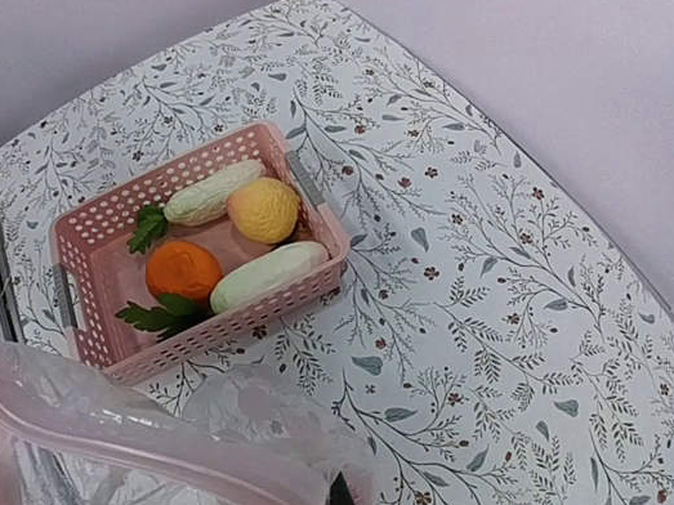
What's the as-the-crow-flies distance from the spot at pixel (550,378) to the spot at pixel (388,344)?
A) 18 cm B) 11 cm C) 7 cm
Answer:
A)
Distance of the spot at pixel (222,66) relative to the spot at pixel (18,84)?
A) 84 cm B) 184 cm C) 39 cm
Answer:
C)
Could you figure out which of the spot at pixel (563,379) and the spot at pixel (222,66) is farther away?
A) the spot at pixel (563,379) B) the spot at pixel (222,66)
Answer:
B)
